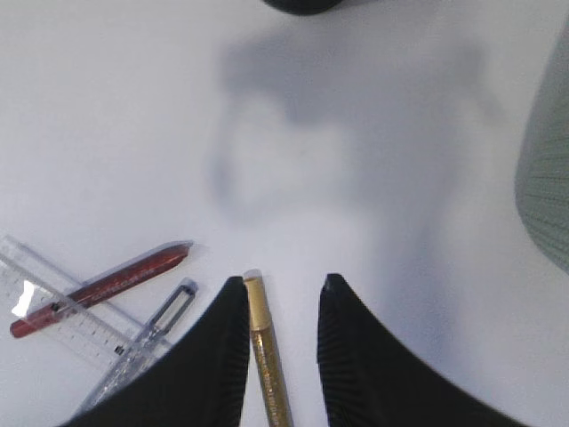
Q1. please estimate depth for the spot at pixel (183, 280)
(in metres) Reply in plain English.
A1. The range from the camera to the spot at pixel (183, 280) is 0.292 m.

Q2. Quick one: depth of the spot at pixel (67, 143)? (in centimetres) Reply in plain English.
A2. From where the picture was taken, the spot at pixel (67, 143) is about 28.9 cm away.

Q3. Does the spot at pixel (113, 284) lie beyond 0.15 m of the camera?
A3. yes

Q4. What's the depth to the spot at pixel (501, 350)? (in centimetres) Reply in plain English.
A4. Seen from the camera, the spot at pixel (501, 350) lies at a depth of 28.6 cm.

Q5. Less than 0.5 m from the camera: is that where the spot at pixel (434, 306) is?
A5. yes

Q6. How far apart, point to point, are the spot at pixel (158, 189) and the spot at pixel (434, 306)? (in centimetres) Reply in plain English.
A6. Measured point to point, the spot at pixel (158, 189) and the spot at pixel (434, 306) are 19.6 cm apart.

